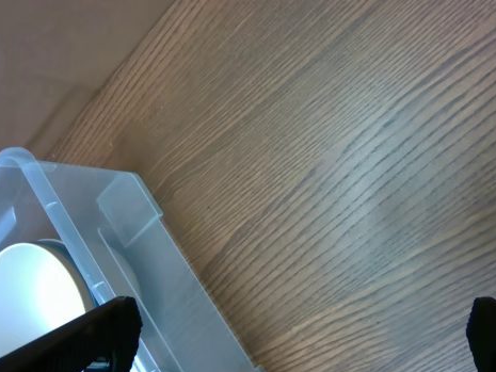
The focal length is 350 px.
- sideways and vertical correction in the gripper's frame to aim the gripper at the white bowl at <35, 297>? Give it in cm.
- Move the gripper 29.8 cm left and 19.9 cm down.
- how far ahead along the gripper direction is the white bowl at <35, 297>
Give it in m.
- Approximately 0.227 m.
